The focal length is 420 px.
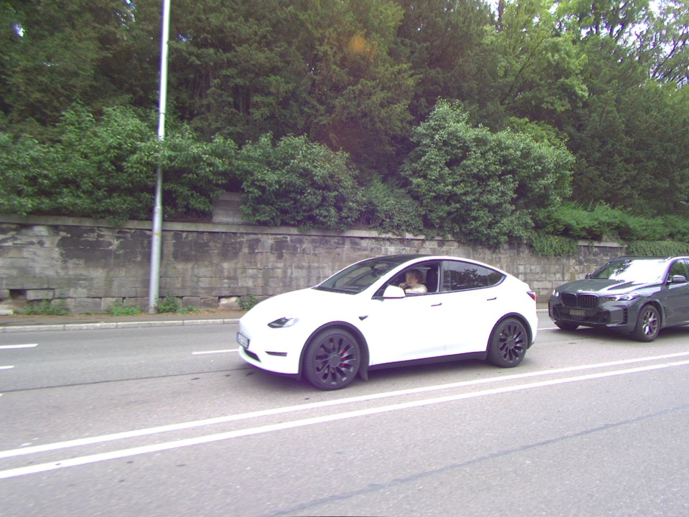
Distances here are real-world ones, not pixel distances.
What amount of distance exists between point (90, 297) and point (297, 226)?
555 cm

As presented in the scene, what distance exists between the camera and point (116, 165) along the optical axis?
11.6 metres

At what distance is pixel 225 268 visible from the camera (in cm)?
1156

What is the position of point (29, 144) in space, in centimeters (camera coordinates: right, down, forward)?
(-695, -242, 930)

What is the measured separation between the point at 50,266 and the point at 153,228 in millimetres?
2396

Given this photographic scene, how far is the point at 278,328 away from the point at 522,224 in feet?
45.0

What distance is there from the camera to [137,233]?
1075 cm

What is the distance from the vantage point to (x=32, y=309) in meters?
9.67

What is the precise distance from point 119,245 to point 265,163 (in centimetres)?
429

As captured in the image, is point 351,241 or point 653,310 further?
point 351,241

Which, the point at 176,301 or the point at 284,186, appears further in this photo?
the point at 284,186

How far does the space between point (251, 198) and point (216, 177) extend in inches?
46.2

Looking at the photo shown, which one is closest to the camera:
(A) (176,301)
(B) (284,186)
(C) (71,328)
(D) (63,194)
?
(C) (71,328)

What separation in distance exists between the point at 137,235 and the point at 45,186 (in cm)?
216

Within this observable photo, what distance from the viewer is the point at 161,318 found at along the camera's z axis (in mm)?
9462

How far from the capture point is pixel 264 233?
39.8ft

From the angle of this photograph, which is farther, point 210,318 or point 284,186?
point 284,186

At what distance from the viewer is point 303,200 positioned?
39.1 feet

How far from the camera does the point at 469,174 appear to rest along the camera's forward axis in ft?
49.2

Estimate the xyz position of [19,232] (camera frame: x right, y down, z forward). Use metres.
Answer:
(-7.44, -0.58, 9.63)

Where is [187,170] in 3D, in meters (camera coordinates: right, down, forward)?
(-4.08, -2.19, 10.96)

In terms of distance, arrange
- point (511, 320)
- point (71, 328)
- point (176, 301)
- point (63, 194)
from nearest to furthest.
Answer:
point (511, 320) → point (71, 328) → point (63, 194) → point (176, 301)

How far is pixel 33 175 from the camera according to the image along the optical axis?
32.5ft
